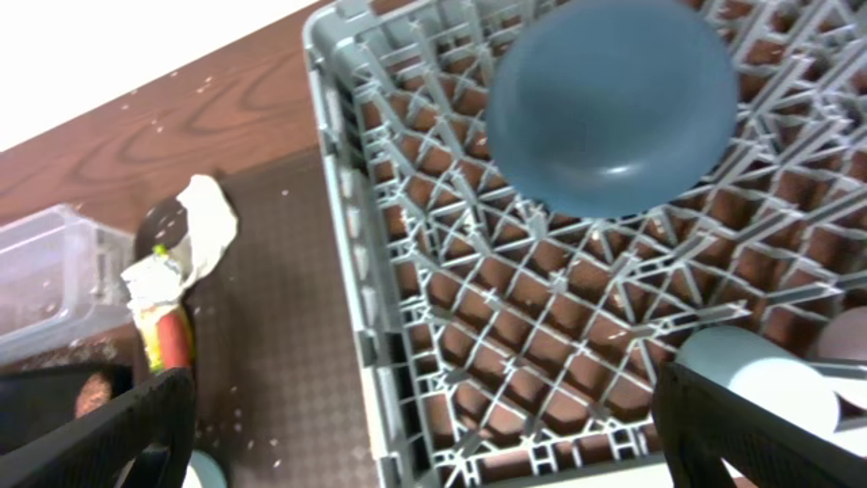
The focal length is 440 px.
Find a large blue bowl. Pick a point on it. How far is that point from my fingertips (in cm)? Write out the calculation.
Where the fingertips would meet: at (428, 403), depth ≈ 9.5 cm
Large blue bowl: at (612, 102), depth ≈ 32.4 cm
Forward = object depth − fingertip depth = 32.4 − 9.5 = 22.9 cm
Right of the fingertips ≈ 13.6 cm
Down from the fingertips ≈ -13.8 cm
Straight-line distance = √(forward² + right² + down²) = √(22.9² + 13.6² + (-13.8)²) = 30.0 cm
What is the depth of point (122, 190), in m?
0.597
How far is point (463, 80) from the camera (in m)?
0.466
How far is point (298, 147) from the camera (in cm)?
53.4
